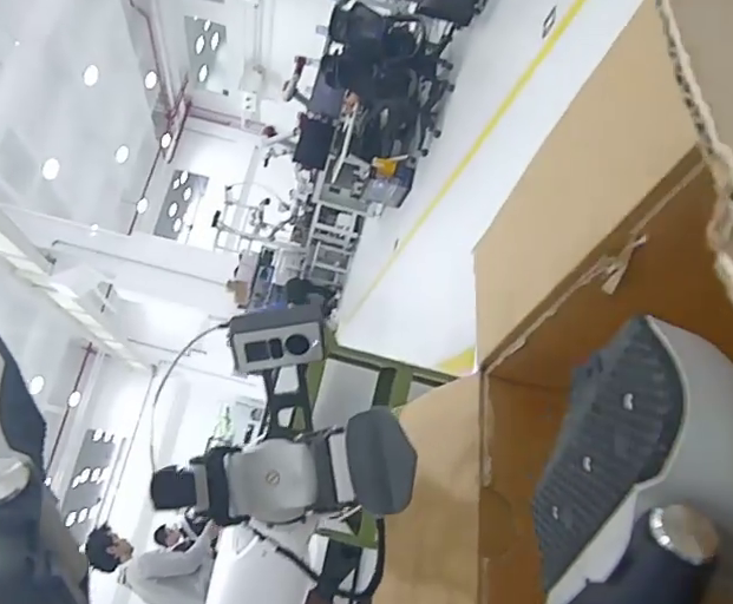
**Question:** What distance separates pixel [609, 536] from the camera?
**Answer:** That's 7.4 centimeters.

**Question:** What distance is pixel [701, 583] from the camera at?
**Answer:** Around 6.8 centimeters.

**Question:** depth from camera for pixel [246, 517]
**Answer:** Roughly 34.4 centimeters from the viewpoint.

